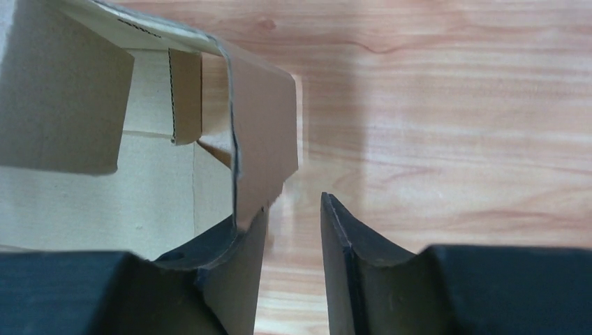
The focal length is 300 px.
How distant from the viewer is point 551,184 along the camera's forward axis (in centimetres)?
15.3

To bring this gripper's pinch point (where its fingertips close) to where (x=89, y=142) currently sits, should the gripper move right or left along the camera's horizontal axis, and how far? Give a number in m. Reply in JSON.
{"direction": "left", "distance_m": 0.061}

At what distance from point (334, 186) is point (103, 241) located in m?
0.162

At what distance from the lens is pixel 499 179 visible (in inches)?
6.15

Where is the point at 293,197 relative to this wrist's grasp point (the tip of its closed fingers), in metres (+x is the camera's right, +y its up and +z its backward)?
(0.006, -0.001, -0.027)

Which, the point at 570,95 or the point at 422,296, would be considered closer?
the point at 422,296

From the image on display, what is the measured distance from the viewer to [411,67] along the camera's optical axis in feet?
0.498

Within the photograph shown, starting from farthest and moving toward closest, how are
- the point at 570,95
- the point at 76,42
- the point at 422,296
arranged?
the point at 570,95, the point at 76,42, the point at 422,296

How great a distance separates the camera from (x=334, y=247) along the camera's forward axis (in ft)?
0.289

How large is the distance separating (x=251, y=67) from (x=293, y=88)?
63 millimetres

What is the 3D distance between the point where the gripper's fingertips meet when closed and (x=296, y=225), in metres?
0.036

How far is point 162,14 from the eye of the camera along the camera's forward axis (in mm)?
165

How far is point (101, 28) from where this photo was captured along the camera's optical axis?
94mm

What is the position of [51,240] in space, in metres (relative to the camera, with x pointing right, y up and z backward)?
(-0.172, -0.053, -0.210)

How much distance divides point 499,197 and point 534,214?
0.80 inches

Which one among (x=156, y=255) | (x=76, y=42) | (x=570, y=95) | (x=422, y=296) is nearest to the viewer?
(x=422, y=296)

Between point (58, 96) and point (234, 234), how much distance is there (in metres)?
0.065

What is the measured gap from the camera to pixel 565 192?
0.500 ft

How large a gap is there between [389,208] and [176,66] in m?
0.135

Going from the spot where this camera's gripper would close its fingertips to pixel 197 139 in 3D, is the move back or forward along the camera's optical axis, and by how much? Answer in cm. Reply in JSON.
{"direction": "forward", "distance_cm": 2.6}

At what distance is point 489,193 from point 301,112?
0.109 m

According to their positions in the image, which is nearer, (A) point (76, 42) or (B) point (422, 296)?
(B) point (422, 296)

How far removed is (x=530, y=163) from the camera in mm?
152

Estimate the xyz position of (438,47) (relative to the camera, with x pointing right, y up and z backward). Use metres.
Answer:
(0.072, 0.059, -0.148)

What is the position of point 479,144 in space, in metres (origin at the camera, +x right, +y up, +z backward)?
(0.097, 0.011, -0.154)

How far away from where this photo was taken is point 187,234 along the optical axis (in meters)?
0.192

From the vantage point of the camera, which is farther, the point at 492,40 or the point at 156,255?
the point at 156,255
